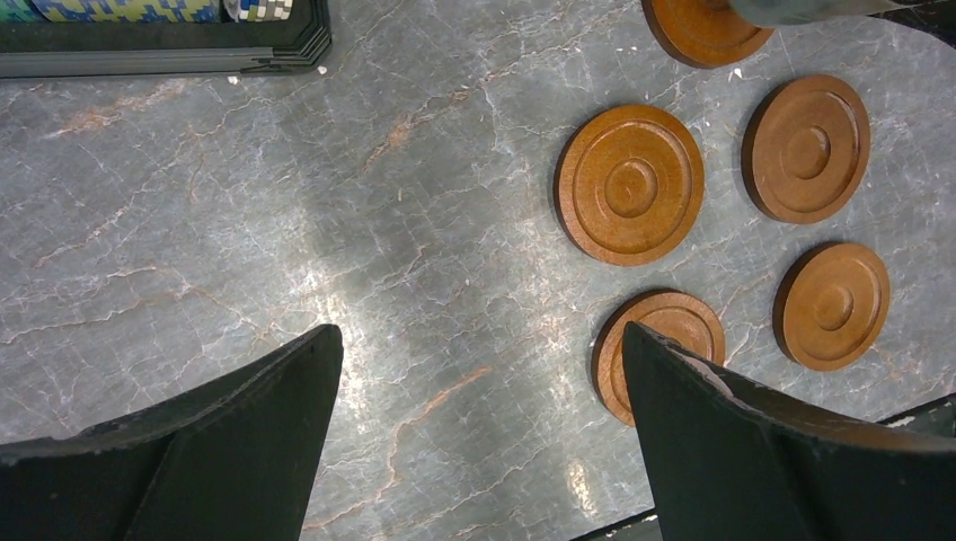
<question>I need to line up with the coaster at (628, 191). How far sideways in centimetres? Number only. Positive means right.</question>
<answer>10.2</answer>
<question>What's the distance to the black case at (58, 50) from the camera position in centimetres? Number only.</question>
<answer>21.0</answer>
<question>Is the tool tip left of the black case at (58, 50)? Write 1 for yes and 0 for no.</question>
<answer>0</answer>
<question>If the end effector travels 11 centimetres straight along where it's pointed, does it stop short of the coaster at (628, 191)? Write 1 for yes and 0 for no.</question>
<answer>1</answer>
